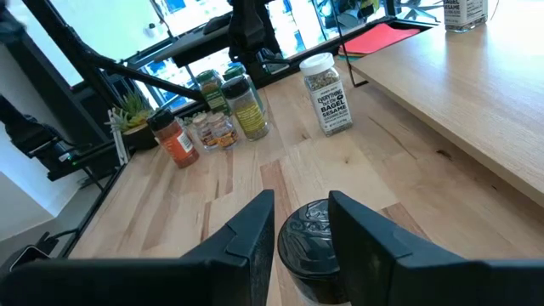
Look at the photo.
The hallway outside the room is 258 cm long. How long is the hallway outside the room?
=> The hallway outside the room is 258 cm long.
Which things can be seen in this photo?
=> There are black gripper fingers, several spice jars, a small potted plant, wooden tabletops and some black metal framing.
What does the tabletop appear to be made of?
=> Light-coloured wood
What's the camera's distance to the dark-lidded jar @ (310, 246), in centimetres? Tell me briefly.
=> The range from the camera to the dark-lidded jar @ (310, 246) is 11.7 cm.
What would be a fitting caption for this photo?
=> A black gripper reaches toward a dark-lidded container on a wooden table with spice jars standing behind it.
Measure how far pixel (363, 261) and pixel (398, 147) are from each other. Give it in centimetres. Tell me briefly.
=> The distance separating pixel (363, 261) and pixel (398, 147) is roughly 28.3 cm.
